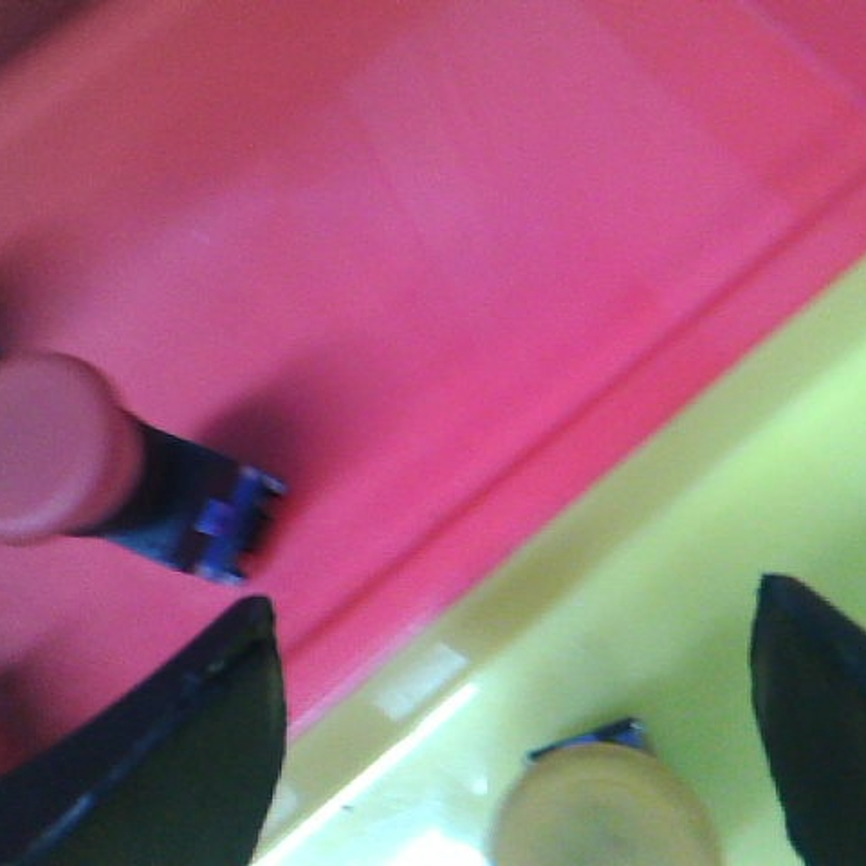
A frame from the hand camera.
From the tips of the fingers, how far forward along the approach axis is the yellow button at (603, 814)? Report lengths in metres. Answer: 0.014 metres
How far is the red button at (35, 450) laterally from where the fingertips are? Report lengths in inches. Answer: left 3.7 inches
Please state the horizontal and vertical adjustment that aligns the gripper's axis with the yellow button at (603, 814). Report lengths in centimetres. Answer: right 1.2 centimetres, down 4.0 centimetres
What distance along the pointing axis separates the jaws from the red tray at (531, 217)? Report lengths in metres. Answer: 0.163 metres
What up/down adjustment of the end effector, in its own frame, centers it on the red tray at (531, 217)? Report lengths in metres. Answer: up 0.033 metres
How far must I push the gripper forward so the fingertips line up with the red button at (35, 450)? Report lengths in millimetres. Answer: 61 millimetres
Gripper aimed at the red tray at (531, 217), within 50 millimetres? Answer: yep
